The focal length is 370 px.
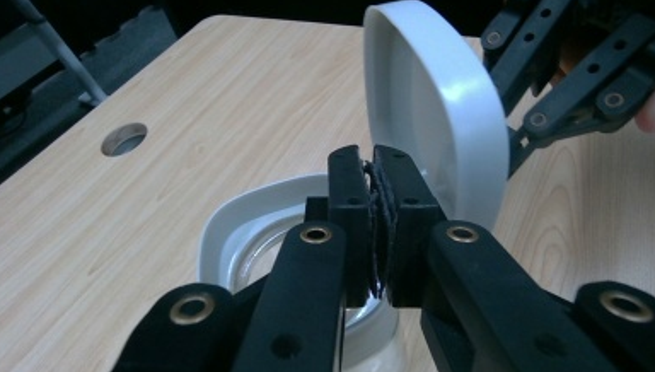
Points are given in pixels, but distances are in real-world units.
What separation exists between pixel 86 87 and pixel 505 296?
1891mm

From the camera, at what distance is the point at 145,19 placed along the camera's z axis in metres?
2.206

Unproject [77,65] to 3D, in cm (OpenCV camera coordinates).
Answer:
(-100.8, -48.6, 151.4)

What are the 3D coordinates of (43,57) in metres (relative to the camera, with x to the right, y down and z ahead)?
(-1.119, -0.508, 1.482)

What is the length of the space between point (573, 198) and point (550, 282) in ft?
0.227

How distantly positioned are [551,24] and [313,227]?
134 millimetres

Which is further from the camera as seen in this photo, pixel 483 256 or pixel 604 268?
pixel 604 268

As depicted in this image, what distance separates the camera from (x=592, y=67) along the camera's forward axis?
13.2 centimetres

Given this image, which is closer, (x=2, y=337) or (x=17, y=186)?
(x=2, y=337)

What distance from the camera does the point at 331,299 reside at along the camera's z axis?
58 mm

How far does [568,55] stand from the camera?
0.550ft

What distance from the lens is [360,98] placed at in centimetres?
36.2

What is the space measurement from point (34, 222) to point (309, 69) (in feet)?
0.985

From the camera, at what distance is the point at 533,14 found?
0.148m

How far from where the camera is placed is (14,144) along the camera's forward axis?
1.652 metres

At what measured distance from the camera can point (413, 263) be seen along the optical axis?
3.23 inches
